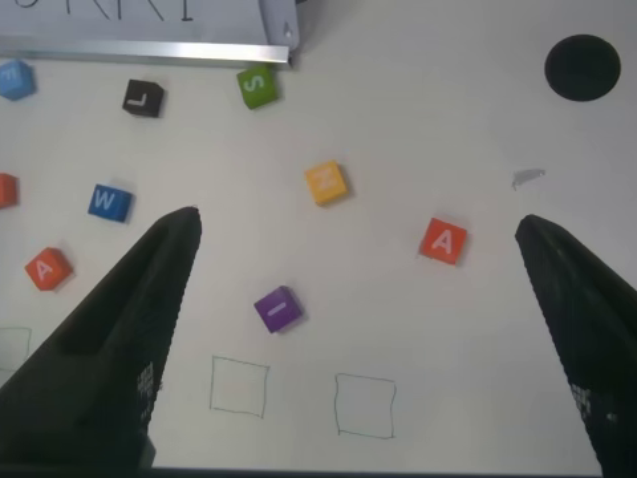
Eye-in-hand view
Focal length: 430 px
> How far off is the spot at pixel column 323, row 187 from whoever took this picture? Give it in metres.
0.368
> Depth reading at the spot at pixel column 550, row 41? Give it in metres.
0.366
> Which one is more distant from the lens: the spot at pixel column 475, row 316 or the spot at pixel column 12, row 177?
spot at pixel column 12, row 177
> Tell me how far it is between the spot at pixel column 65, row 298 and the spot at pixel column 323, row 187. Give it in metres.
0.271
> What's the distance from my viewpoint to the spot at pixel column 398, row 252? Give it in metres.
0.366
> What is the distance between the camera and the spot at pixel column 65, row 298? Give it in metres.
0.414
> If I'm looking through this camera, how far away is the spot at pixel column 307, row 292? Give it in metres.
0.375
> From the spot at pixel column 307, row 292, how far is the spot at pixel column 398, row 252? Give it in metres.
0.086
